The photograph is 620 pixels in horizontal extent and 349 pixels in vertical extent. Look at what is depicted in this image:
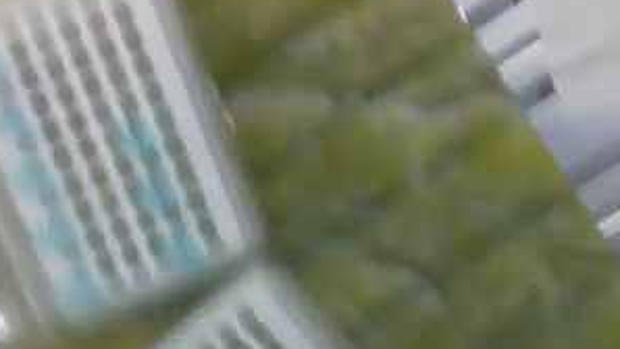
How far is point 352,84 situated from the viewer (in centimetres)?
43.1

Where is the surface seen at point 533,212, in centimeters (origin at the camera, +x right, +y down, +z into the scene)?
(10.1, 1.7, 42.2)

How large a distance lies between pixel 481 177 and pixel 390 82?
0.060 m

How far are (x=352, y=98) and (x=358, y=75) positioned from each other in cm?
1.1

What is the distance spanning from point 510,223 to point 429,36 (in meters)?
0.092

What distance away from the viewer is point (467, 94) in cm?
42.4

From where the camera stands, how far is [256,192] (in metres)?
0.436

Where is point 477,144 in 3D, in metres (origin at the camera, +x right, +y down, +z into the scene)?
(0.076, -0.014, 0.424)

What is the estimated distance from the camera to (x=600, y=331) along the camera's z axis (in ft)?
1.373

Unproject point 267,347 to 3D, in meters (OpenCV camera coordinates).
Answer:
(-0.018, 0.071, 0.381)

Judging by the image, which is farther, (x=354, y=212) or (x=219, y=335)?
(x=354, y=212)

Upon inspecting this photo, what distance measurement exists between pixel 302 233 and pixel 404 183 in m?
0.052

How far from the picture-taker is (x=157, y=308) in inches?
17.47

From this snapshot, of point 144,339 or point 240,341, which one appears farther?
point 144,339

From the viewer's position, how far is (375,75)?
42.9cm

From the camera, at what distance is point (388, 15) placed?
42.8cm

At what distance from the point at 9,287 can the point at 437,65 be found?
22.9 centimetres

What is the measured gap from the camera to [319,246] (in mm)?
433

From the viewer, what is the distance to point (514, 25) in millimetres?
422

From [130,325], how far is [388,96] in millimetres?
162
